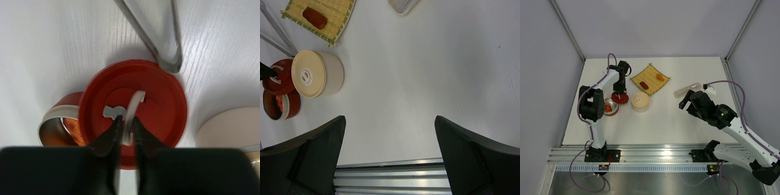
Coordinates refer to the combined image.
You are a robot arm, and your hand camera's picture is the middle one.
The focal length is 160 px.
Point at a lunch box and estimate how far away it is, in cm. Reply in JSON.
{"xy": [317, 73], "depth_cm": 36.5}
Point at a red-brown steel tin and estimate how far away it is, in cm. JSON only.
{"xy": [277, 107], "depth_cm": 50.4}
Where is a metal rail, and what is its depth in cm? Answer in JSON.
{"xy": [390, 175], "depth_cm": 39.7}
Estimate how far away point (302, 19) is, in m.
0.441
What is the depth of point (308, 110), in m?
0.495
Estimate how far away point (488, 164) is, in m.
0.068
